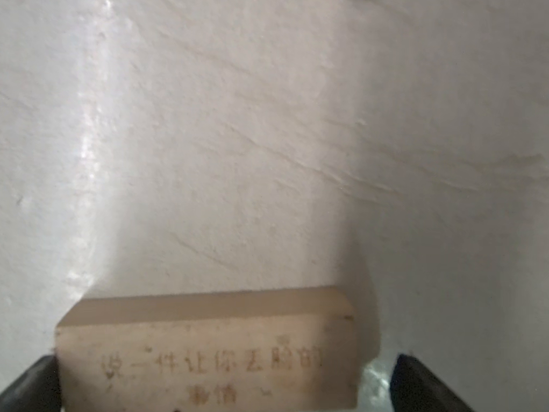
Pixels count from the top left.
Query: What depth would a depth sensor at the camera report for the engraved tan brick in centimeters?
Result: 9.1
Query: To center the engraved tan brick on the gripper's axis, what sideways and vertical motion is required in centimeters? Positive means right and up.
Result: -0.5, 0.8
